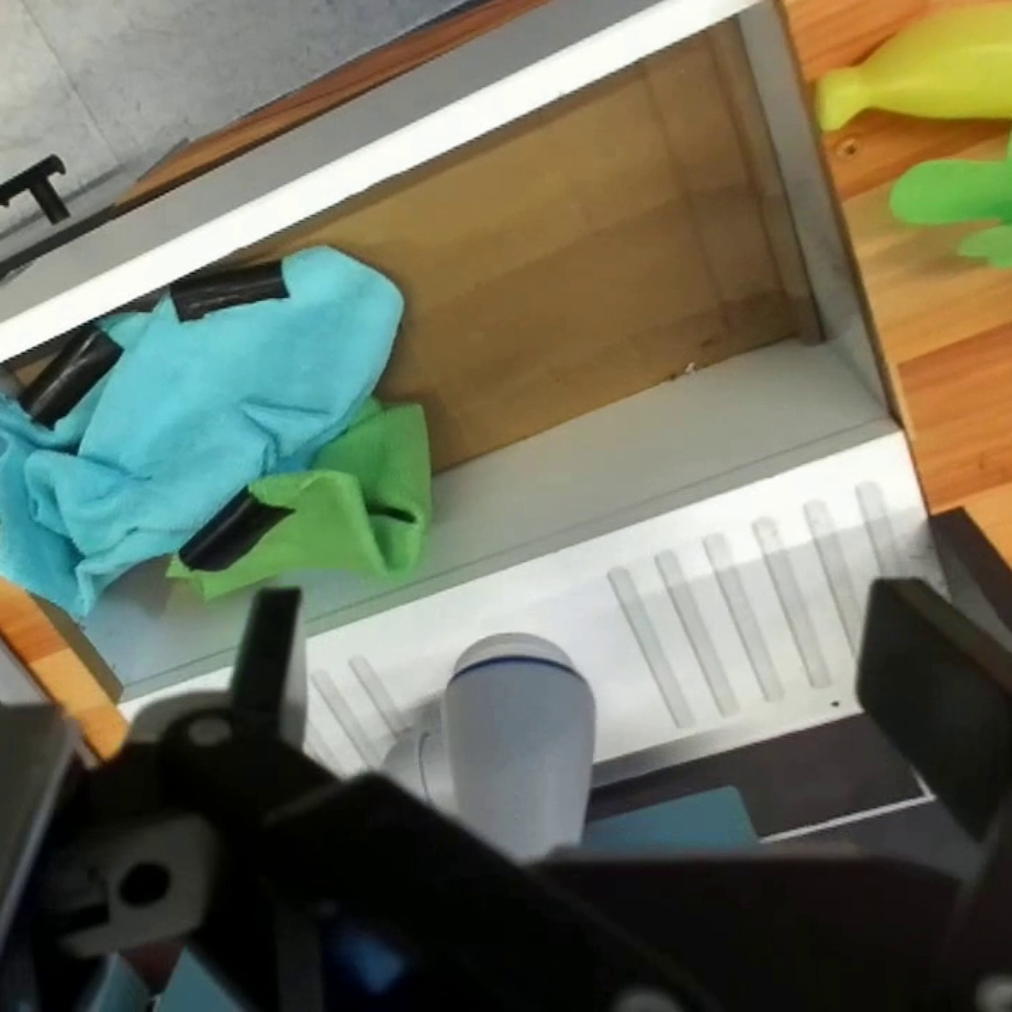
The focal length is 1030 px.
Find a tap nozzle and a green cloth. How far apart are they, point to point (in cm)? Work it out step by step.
Tap nozzle: pixel (519, 745), depth ~ 37.5 cm
Green cloth: pixel (370, 485), depth ~ 39.0 cm
Gap across the image ~ 11.0 cm
Depth gap = 39.0 - 37.5 = 1.5 cm
Distance = sqrt(gap across the image**2 + depth gap**2) = sqrt(11.0**2 + 1.5**2) = 11.1 cm
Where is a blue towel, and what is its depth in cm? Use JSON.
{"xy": [218, 415], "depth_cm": 40.6}
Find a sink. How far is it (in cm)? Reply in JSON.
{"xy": [359, 176], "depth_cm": 33.9}
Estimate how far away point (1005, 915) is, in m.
0.074
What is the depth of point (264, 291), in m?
0.421
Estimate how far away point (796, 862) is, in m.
0.090
